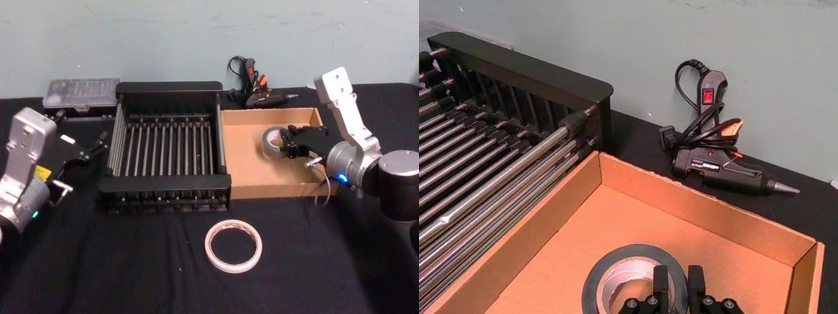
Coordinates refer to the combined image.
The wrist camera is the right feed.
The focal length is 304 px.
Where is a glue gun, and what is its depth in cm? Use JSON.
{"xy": [717, 159], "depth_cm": 29.1}
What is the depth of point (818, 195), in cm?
30.8
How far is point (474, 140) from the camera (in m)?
0.312
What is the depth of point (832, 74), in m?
0.252
